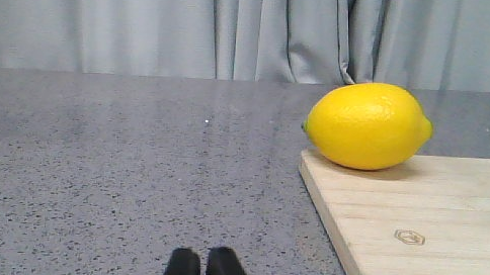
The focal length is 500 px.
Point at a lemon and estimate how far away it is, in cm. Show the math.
Location: (366, 126)
Opposite edges: (326, 157), (410, 94)
Apparent size = √((410 − 326)² + (157 − 94)²) = 105 px
Physical size ≈ 7.5 cm
Depth = focal length × physical size ÷ apparent size = 500 × 7.5 ÷ 105 = 35.7 cm
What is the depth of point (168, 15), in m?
0.704
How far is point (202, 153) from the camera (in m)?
0.457
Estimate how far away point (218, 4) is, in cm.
71.5
